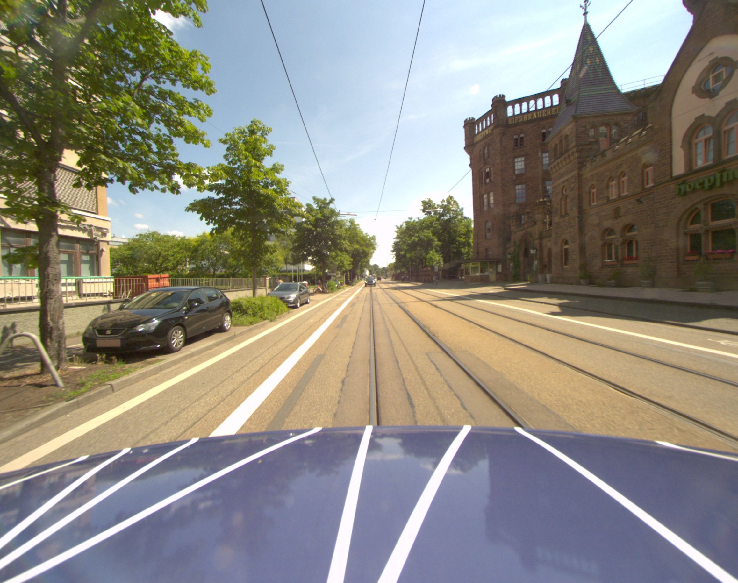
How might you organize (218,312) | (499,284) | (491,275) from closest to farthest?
(218,312)
(499,284)
(491,275)

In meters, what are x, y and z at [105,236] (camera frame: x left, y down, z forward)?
(17.94, -3.76, 19.60)

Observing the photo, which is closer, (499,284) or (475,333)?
(475,333)

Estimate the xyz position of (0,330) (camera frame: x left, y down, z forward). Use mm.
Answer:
(8885, 934, 7031)

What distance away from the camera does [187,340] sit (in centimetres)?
693

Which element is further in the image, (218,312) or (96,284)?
(96,284)

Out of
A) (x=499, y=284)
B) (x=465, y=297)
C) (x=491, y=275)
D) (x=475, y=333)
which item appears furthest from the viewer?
(x=491, y=275)

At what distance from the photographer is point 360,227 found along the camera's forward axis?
5847cm

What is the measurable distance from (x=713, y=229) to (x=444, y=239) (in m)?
57.8

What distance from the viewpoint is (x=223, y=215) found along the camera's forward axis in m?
11.4

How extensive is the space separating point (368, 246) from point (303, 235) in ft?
101

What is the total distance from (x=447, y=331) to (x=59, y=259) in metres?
22.6

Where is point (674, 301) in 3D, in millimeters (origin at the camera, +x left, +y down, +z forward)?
(-11733, 355, 11144)

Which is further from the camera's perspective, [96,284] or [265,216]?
[265,216]

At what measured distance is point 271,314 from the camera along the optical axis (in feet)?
39.4

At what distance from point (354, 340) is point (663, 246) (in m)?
16.8

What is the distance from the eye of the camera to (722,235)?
14.2m

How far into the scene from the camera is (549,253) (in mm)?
25332

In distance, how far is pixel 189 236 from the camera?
36.4 metres

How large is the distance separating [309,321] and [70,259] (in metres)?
17.6

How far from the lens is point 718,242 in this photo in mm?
12333

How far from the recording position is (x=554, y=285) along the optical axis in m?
22.8

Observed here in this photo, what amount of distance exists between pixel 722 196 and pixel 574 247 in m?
8.87
